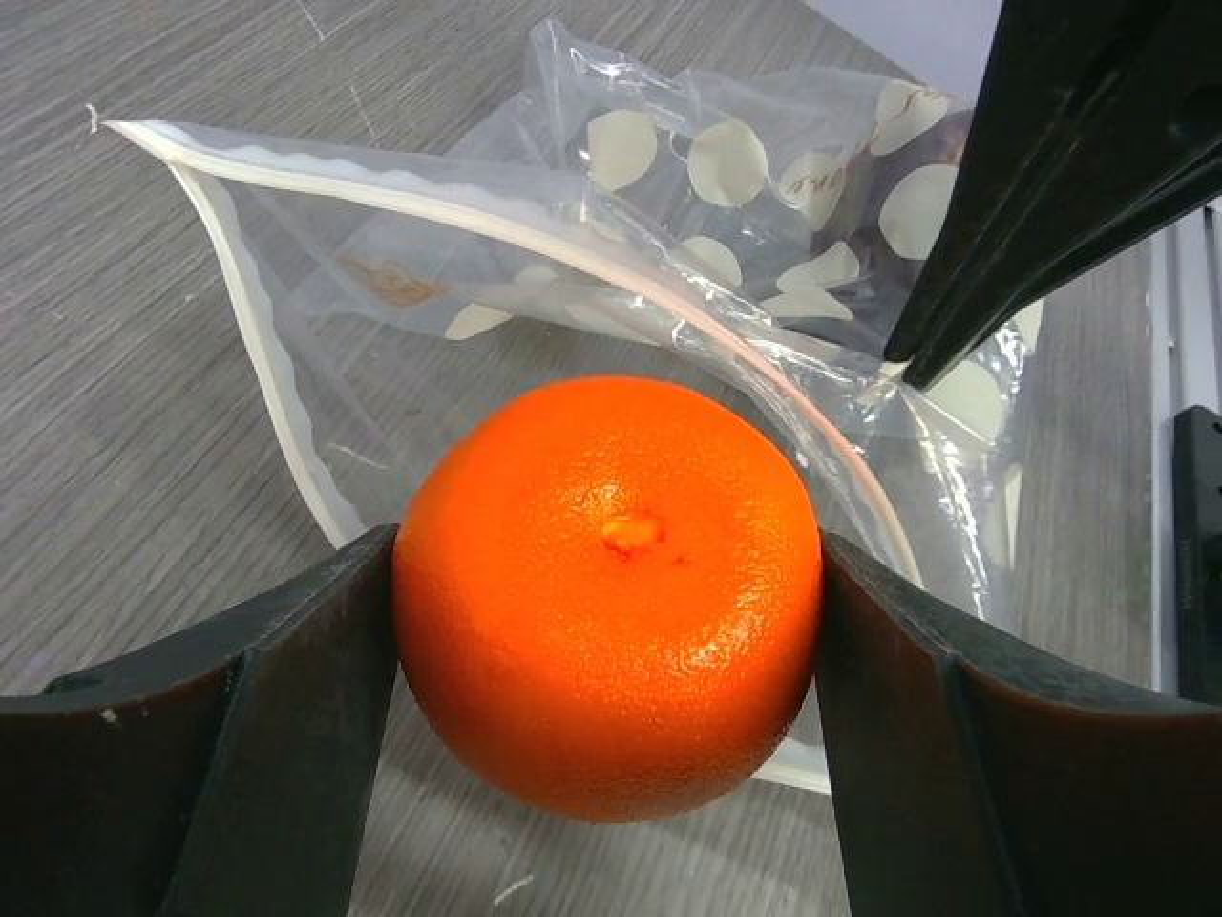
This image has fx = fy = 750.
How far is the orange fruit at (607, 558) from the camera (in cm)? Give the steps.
Actual size ≈ 7.2 cm
Endpoints: (607, 377), (607, 820)
Apparent size = 820 - 377 = 443 px
Depth = focal length * actual size / apparent size = 750 * 7.2 / 443 = 12.2 cm
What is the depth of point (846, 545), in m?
0.14
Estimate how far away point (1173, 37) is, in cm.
10.7
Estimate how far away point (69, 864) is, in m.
0.06
